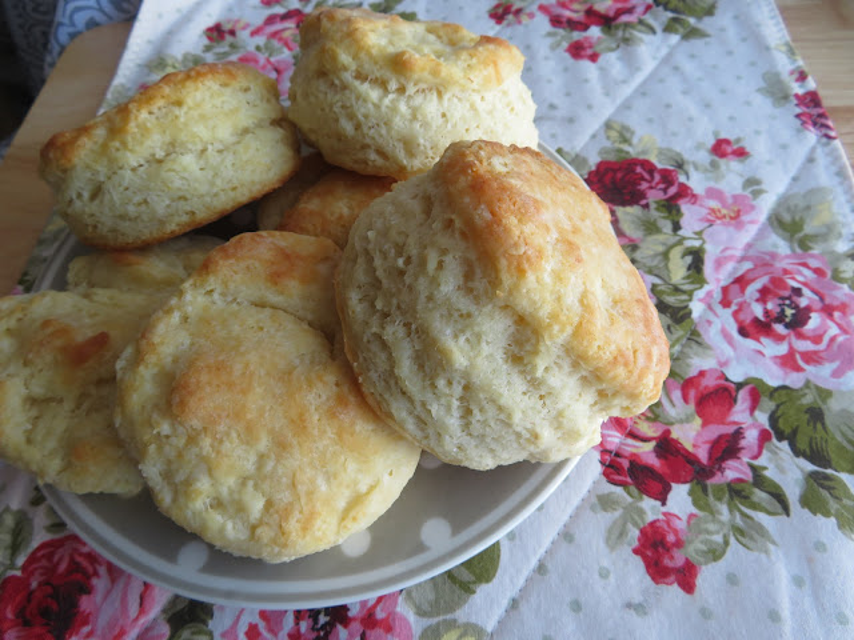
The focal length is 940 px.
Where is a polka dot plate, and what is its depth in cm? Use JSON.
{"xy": [332, 572], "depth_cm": 30.0}
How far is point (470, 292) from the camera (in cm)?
28.4
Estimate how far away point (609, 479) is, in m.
0.38
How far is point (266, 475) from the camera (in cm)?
28.7
